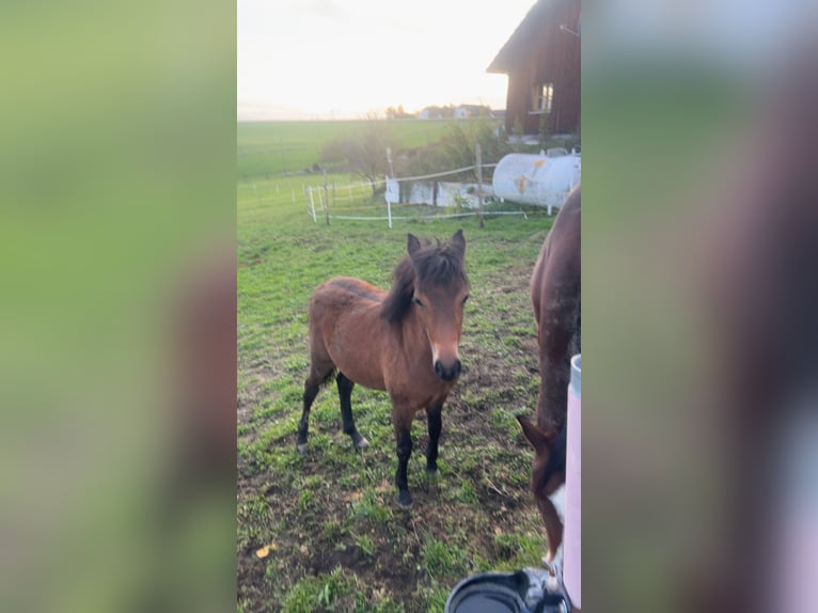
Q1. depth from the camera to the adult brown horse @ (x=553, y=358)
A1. approximately 7.4 feet

